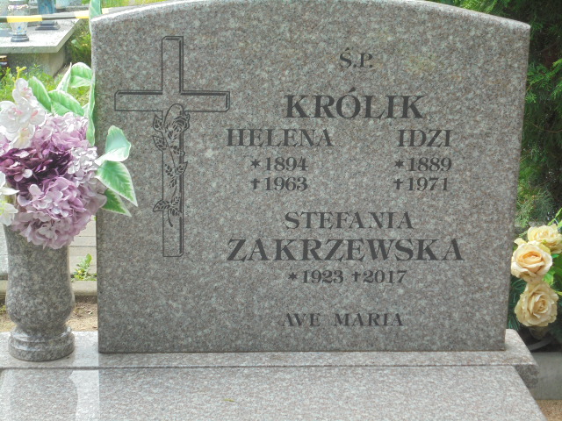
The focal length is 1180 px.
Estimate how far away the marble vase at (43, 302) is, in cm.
216.7
